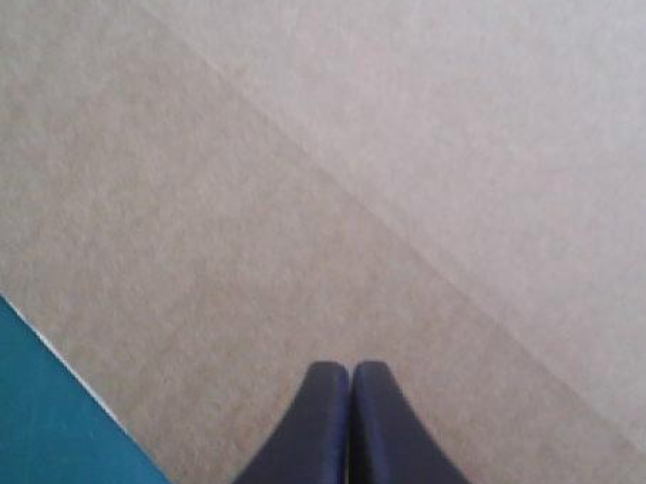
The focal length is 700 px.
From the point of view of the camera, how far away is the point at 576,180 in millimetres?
219

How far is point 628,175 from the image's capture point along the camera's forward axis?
218 mm

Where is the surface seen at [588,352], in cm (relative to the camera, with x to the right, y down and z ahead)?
(7.8, 3.2, 20.6)

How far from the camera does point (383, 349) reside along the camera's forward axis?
208mm

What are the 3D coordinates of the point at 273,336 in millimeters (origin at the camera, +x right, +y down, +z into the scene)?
(-15, 28, 211)

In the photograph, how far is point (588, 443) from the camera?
19.9 cm

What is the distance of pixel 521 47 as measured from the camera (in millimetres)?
231

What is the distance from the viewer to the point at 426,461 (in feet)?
0.285

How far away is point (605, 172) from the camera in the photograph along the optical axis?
0.219 meters

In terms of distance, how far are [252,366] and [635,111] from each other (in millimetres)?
145

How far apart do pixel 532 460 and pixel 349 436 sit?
0.386 ft

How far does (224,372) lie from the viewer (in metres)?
0.209

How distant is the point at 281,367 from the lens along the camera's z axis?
20.8 centimetres

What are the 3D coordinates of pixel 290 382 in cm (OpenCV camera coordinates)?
(-0.9, 4.1, 20.7)

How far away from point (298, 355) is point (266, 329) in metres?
0.012

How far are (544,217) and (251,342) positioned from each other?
0.320 ft

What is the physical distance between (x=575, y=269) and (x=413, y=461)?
0.142 metres

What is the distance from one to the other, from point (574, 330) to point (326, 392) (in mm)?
127
